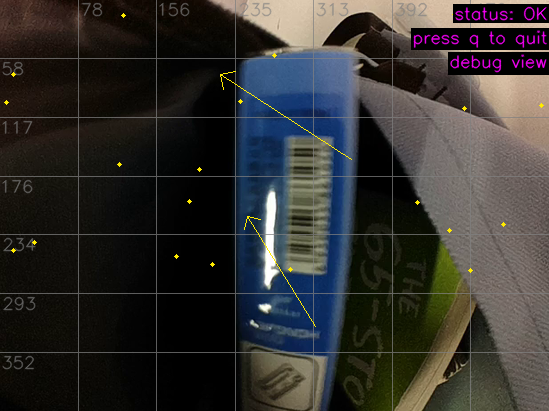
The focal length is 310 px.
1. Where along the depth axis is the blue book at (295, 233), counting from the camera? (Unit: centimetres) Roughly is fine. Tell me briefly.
Close to 6 cm.
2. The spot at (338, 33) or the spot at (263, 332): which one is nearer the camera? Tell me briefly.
Looks like the spot at (263, 332).
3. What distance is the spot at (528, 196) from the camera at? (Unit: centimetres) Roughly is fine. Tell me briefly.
Roughly 6 cm from the viewpoint.
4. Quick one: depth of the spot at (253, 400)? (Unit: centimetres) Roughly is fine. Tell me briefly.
About 7 cm from the camera.
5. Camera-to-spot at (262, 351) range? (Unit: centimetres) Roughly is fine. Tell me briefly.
Somewhere near 6 cm.
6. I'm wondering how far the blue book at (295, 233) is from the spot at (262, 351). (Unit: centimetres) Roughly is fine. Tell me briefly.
Just about 3 cm.
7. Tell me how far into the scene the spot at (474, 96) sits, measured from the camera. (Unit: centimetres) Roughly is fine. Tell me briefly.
Maybe 16 cm.
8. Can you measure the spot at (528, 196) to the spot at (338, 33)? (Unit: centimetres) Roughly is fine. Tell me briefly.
Somewhere around 28 cm.
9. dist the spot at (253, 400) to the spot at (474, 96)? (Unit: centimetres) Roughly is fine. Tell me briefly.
Looks like 20 cm.
